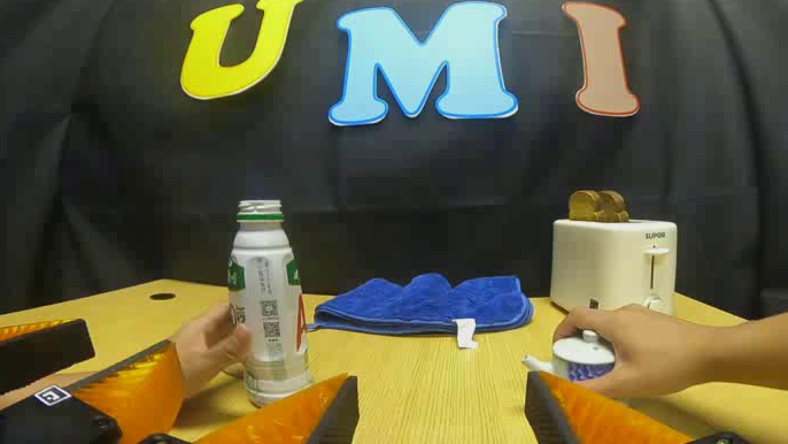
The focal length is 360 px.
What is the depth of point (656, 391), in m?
0.184
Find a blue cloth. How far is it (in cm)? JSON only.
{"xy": [386, 307], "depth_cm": 50.6}
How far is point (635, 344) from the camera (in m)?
0.208
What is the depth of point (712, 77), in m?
0.563
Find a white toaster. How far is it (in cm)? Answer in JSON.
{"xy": [610, 255], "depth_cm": 43.0}
